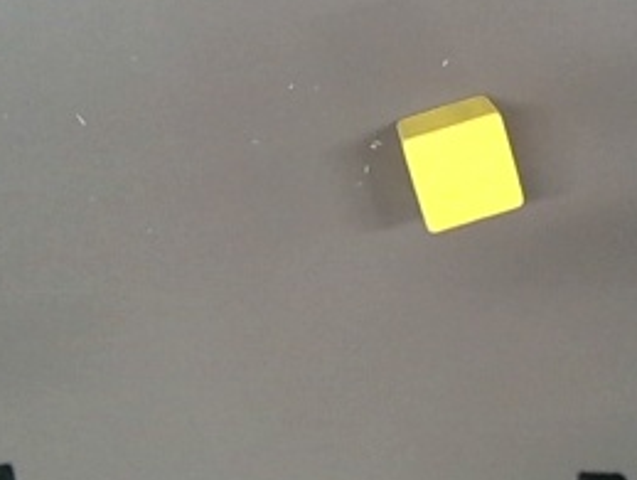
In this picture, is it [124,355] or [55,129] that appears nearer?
[55,129]

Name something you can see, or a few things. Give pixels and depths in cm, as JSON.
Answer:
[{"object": "block", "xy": [458, 168], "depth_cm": 45.1}]

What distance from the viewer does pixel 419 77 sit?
48.7cm

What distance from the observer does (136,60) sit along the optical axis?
48.6cm

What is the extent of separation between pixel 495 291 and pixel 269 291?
124 mm

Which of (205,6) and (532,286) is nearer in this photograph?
(205,6)

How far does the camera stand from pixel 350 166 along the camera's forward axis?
1.651 feet

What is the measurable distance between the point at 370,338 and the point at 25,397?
196 millimetres

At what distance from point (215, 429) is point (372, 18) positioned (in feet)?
0.81

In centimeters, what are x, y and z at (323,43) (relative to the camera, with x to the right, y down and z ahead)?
(0.3, -10.1, 48.2)

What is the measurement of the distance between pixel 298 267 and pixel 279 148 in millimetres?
67

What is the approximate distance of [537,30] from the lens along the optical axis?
0.48 metres

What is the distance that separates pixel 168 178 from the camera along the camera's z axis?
1.665ft

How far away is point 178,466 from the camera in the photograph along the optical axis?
22.24 inches

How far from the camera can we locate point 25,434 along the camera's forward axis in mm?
560

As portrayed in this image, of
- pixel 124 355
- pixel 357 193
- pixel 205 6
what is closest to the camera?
pixel 205 6

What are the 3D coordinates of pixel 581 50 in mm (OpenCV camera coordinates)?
(136, -98, 480)

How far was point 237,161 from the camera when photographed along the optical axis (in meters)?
0.50
